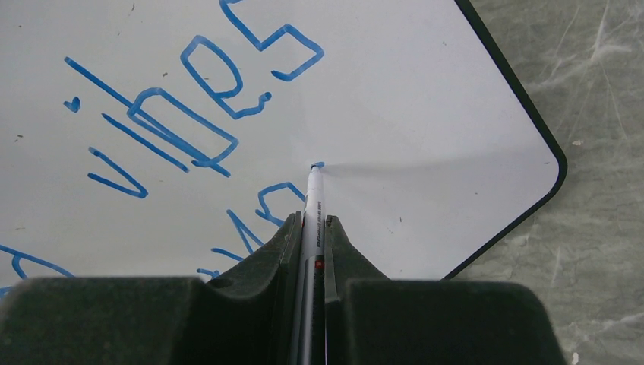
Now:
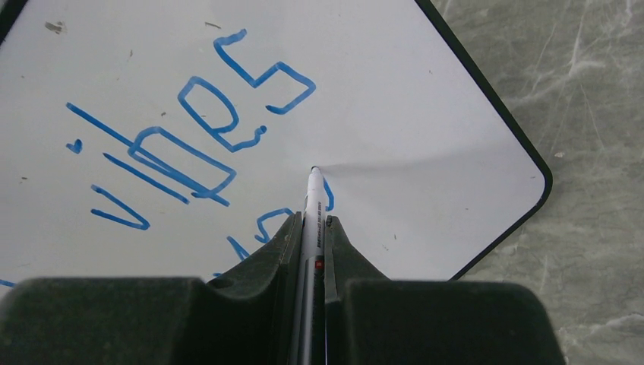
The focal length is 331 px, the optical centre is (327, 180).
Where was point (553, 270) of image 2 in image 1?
[565, 262]
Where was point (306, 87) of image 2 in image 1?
[314, 53]
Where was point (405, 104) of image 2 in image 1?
[418, 76]
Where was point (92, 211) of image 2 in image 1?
[89, 175]
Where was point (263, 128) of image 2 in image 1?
[268, 94]
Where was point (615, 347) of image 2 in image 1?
[629, 344]
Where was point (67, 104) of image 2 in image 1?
[66, 58]
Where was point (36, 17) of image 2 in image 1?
out of view
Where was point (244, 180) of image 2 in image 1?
[247, 150]
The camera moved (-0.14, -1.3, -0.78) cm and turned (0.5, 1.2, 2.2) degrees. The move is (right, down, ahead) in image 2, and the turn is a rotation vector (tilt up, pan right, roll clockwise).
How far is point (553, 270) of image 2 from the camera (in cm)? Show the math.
Match in image 1: (565, 262)
Lens distortion: small
Without the rotation = (565, 262) rotated by (-0.5, -1.2, -2.2) degrees = (558, 255)
Parallax in y = 255 - 270 = -15 px
Pixels from centre = 255 - 180 = 75 px
Depth = (focal length * move down - pixels from centre * move ahead) / parallax = (331 * (-1.3) - 75 * (-0.78)) / (-15) = (-430.3 - (-58.5)) / (-15) = -371.8 / (-15) = 24.8 cm
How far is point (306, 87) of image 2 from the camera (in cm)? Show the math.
Match in image 1: (314, 53)
Lens distortion: small
Without the rotation = (314, 53) rotated by (-0.5, -1.2, -2.2) degrees = (302, 57)
Parallax in y = 57 - 87 = -30 px
Pixels from centre = 57 - 180 = -123 px
Depth = (focal length * move down - pixels from centre * move ahead) / parallax = (331 * (-1.3) - (-123) * (-0.78)) / (-30) = (-430.3 - 95.94) / (-30) = -526.24 / (-30) = 17.5 cm
